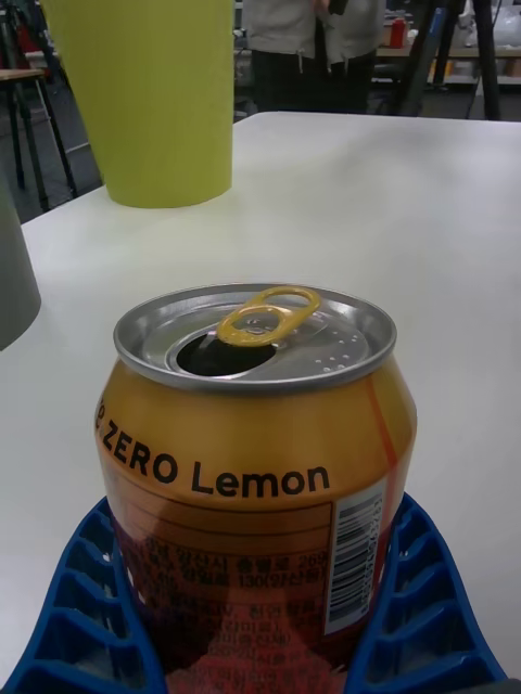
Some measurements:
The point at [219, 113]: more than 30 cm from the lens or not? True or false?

True.

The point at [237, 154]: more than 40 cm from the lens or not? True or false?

True.

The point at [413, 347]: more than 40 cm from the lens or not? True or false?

False.

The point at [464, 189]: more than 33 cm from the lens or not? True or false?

True.

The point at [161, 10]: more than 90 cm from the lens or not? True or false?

False.

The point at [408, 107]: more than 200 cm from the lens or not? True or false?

False.

